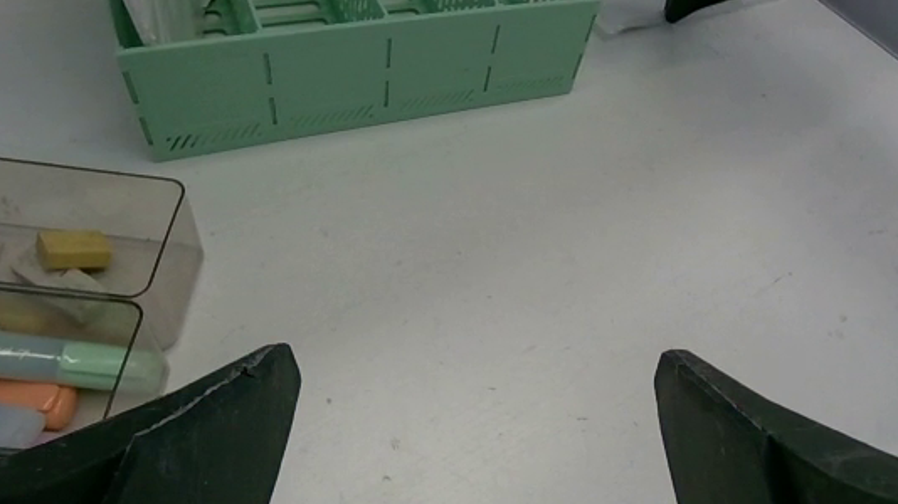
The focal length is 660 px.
Input: If this photo were rotated 180 degrees, would the green pen near (73, 363) end up right of centre?
1. yes
2. no
Output: 1
Input: For a person standing where the camera is and facing the same way, which hand, left or right, is nearer to the orange pen near (22, 404)?
1. left
2. right
Output: 1
